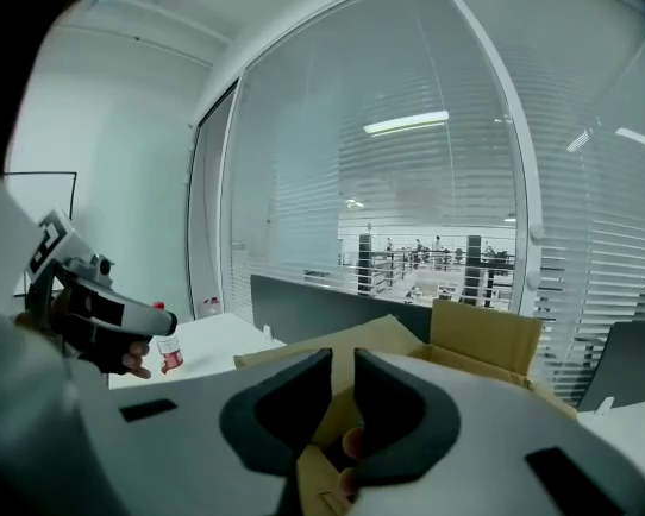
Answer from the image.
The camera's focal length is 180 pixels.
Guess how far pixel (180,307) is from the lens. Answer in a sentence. I'd say 1480 millimetres.
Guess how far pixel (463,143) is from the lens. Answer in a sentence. I'd say 305 millimetres.
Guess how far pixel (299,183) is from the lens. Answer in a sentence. I'd say 630 millimetres.
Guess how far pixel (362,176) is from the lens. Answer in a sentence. I'd say 482 millimetres.
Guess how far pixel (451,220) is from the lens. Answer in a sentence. I'd say 349 millimetres.
